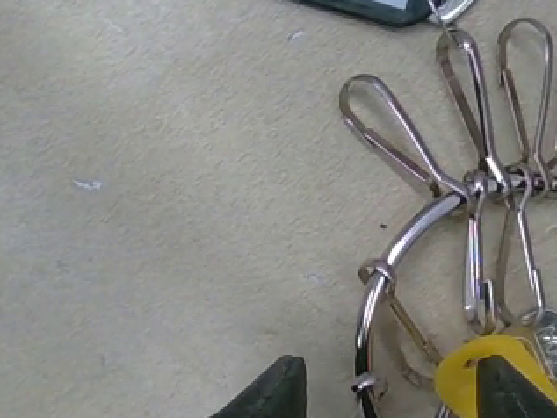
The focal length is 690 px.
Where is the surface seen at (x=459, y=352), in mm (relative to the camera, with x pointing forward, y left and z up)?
(145, -39, -31)

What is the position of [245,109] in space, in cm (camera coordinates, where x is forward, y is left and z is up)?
(16.6, 0.7, 2.2)

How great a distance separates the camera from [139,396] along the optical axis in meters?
0.175

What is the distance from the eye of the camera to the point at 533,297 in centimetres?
16.4

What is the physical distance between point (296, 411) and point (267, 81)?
0.077 meters

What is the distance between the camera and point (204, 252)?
0.170 m

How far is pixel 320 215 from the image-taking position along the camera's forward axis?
16.7 cm

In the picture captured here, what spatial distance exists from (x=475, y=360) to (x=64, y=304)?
0.099 metres

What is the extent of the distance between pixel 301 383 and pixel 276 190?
51 millimetres

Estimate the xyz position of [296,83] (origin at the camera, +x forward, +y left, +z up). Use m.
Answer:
(0.164, -0.005, 0.028)

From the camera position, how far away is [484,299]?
165mm

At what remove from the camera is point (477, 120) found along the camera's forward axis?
160 millimetres

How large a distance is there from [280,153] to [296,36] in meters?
0.026

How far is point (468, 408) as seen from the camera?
0.149 meters

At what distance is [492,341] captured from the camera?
0.144 metres

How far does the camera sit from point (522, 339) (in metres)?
0.152
